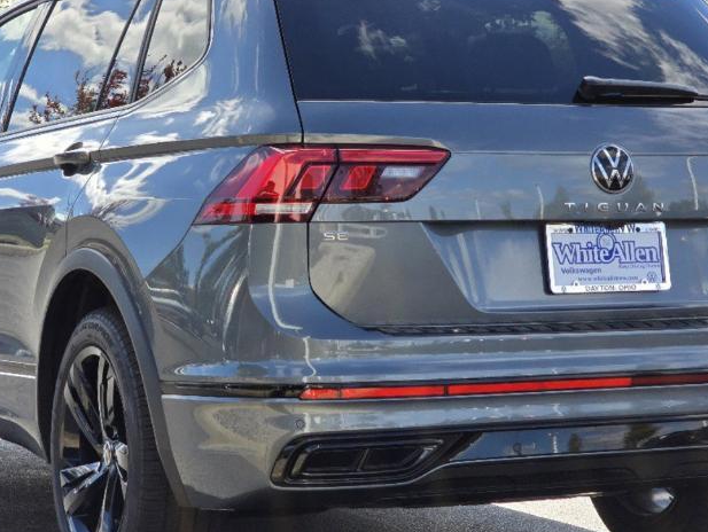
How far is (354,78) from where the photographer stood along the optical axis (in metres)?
4.42

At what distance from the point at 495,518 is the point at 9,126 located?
223 centimetres

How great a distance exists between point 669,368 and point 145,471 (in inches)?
54.6

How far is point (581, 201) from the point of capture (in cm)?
441

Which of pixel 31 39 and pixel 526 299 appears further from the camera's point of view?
pixel 31 39

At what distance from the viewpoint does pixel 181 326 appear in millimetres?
4428

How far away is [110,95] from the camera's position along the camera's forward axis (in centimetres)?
528

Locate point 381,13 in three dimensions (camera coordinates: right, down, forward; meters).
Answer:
(0.07, -0.66, 4.60)

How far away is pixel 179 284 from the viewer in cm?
444

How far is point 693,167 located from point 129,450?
166 centimetres

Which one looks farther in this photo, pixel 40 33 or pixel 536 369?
pixel 40 33

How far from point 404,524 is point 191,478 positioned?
204 cm

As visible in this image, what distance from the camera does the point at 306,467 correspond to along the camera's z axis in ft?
13.8

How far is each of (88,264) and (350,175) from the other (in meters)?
1.00

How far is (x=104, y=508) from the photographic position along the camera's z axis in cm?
502

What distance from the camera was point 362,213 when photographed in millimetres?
4239

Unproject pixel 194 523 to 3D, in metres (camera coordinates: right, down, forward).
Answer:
(-0.43, 0.70, 4.76)

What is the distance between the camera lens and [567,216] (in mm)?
4391

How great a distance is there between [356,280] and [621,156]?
783 millimetres

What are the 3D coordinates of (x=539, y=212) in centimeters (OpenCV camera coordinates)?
(46, -13, 436)
